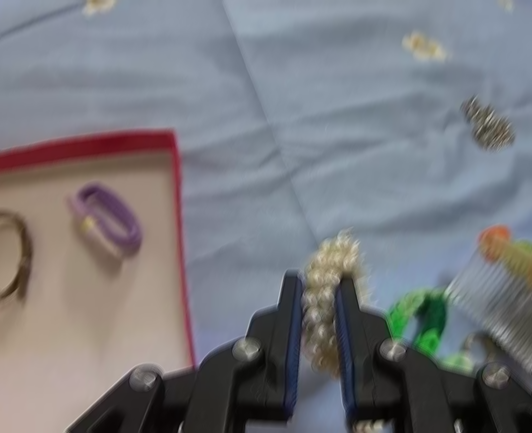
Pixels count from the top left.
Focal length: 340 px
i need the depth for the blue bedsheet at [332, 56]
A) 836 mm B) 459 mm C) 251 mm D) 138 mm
C
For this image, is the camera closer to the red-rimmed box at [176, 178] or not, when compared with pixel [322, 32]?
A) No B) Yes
B
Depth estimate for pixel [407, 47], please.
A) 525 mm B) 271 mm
B
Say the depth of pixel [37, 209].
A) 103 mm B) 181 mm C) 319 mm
B
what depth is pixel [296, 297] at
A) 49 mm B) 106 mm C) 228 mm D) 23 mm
B
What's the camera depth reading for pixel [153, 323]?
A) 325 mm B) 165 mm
B
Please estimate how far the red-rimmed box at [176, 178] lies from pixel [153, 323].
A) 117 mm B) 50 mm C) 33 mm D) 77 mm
D
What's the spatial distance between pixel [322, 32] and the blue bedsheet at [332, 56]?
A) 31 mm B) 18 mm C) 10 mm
A
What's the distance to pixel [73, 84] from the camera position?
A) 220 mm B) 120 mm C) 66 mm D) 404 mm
A
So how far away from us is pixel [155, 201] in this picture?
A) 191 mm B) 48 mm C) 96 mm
A
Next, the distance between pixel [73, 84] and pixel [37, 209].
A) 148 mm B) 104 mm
B
